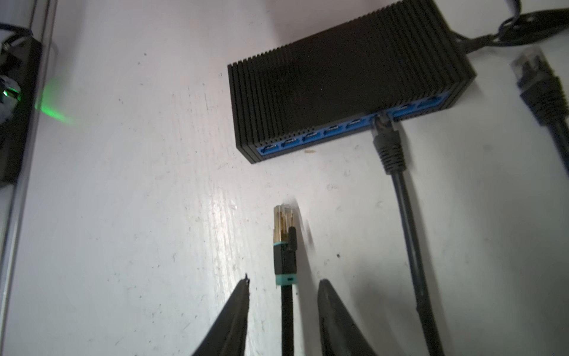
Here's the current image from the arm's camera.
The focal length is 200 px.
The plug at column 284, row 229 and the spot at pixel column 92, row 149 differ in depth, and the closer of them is the plug at column 284, row 229.
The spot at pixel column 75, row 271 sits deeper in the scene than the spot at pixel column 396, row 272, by two inches.
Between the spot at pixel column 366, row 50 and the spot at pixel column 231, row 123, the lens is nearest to the spot at pixel column 366, row 50.
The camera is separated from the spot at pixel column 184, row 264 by six inches.
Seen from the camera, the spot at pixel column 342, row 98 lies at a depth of five inches.
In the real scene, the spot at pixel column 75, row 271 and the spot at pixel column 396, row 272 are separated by ten inches, point to point.
